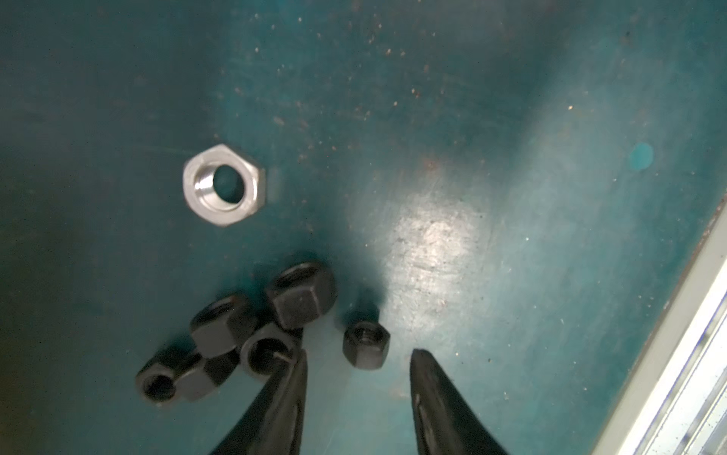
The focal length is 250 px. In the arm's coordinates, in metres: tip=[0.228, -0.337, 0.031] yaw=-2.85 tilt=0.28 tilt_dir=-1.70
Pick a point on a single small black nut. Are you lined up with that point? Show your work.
Single small black nut: at (365, 345)
Where the gripper would land: (358, 356)
Offset right in the image ≈ 0.002 m
Offset up in the image ≈ 0.004 m
Image right, in the arm's axes = (cos(yaw), sin(yaw)) = (cos(-2.85), sin(-2.85)) = (-0.958, -0.287)
Image up, in the arm's axes = (-sin(yaw), cos(yaw)) = (0.287, -0.958)
Move = offset right × image right + offset up × image up = 0.002 × (-0.958, -0.287) + 0.004 × (0.287, -0.958) = (-0.001, -0.004) m
New position = tip + move = (0.228, -0.337) + (-0.001, -0.004) = (0.227, -0.341) m
Distance to move = √((-0.001)² + (-0.004)²) = 0.004 m
Lined up (within 0.02 m)? 0.004 < 0.02, so yes
